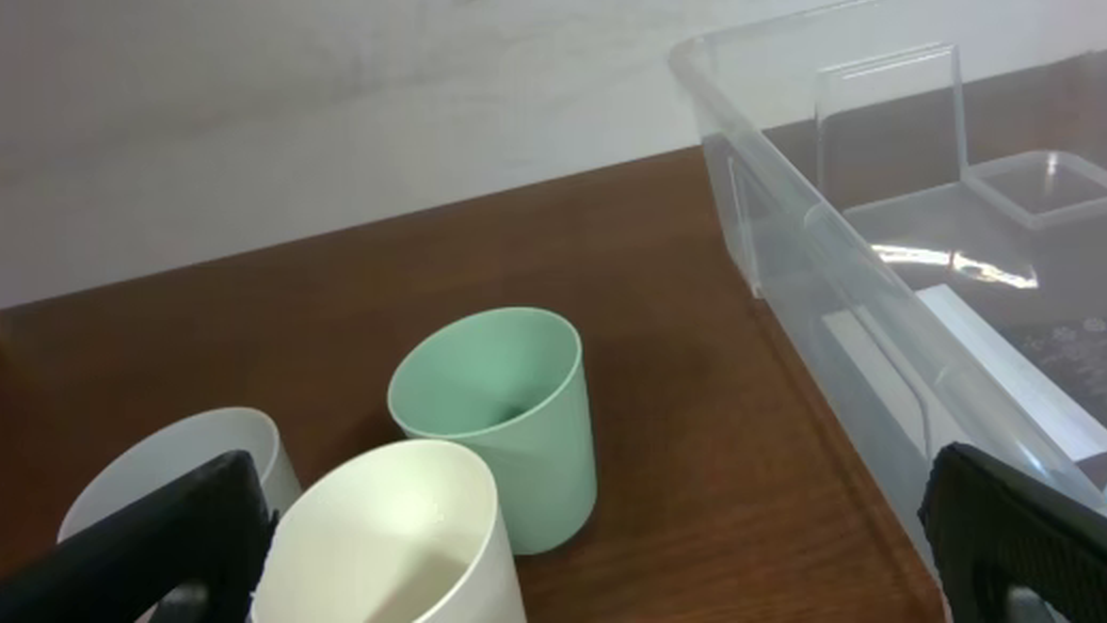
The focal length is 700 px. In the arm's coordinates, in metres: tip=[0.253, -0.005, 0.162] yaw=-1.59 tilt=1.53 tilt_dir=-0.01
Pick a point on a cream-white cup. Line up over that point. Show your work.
Cream-white cup: pixel (391, 538)
Spot straight below the gripper: below the picture
Error right in the picture ~ -0.104 m
Error up in the picture ~ 0.103 m
Picture right, in the arm's axes = (cos(yaw), sin(yaw)) = (cos(-1.59), sin(-1.59)) = (-0.019, -1.000)
Picture up, in the arm's axes = (-sin(yaw), cos(yaw)) = (1.000, -0.019)
Move = error right * picture right + error up * picture up = -0.104 * (-0.019, -1.000) + 0.103 * (1.000, -0.019) = (0.105, 0.102) m
Target = tip + move = (0.253, -0.005) + (0.105, 0.102) = (0.358, 0.097) m
Length of the move = sqrt(0.105**2 + 0.102**2) = 0.146 m
Lined up before the move (within 0.02 m)? 0.146 >= 0.02, so no
